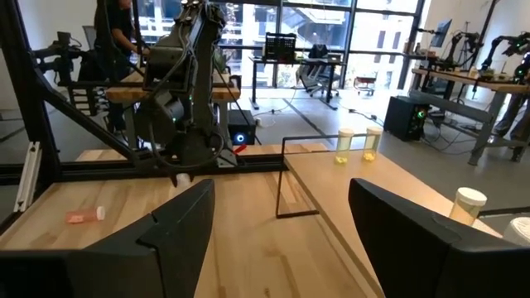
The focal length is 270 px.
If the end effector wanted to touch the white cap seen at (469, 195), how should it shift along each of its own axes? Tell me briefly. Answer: 21.0 centimetres to the right, 9.4 centimetres down and 15.2 centimetres forward in the gripper frame.
